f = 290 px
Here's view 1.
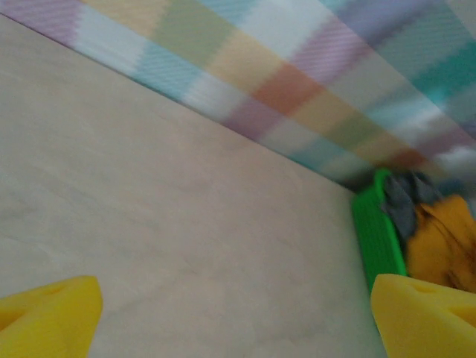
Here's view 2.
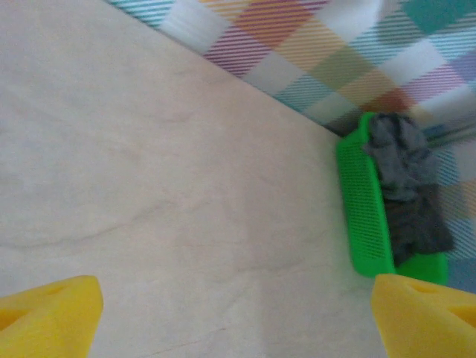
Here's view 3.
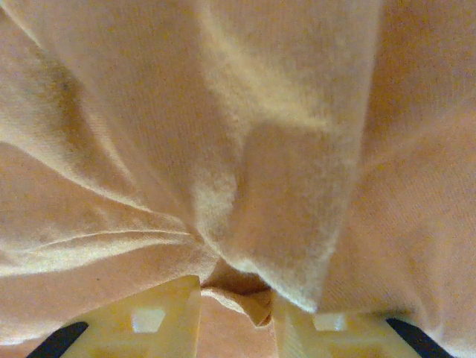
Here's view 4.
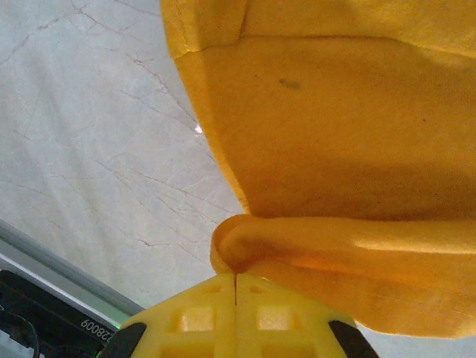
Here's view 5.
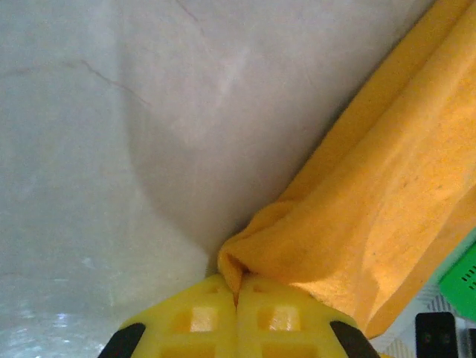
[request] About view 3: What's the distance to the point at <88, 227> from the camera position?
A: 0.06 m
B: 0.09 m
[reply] B
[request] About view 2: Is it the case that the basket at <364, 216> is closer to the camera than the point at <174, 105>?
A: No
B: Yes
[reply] A
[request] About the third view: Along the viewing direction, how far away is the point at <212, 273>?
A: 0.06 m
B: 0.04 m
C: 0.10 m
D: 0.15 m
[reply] C
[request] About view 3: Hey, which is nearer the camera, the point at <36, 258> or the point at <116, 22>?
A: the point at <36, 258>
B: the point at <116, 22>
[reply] B
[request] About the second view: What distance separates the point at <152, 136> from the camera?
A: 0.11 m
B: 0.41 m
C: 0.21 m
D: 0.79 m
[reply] B
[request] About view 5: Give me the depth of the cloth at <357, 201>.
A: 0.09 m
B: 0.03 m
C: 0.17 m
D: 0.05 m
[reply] A
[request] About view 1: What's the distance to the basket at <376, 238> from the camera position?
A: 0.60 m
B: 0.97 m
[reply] A
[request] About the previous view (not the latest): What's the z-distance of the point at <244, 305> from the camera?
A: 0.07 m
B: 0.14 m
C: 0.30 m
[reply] A
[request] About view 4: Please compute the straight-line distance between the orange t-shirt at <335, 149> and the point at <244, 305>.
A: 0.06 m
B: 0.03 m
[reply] A
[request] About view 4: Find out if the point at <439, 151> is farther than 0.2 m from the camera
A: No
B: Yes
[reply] A
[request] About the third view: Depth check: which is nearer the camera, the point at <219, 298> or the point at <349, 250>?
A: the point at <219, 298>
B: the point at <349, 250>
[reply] B
